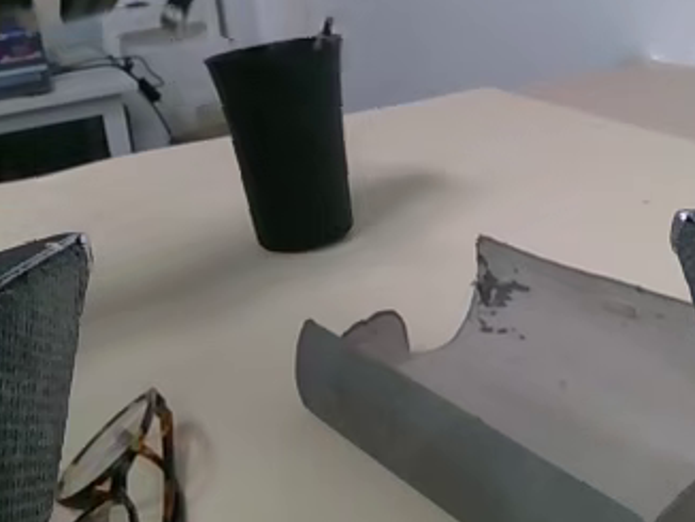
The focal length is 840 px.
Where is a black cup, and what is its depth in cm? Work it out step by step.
Location: (301, 113)
Edges: (238, 157), (345, 137)
Size in the image = √((345 − 238)² + (157 − 137)²) = 109 px
Real size ≈ 6.3 cm
Depth = focal length × real size / size in the image = 840 × 6.3 / 109 = 48.6 cm
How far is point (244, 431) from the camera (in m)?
0.324
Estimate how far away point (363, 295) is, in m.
0.428
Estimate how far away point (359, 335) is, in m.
0.339
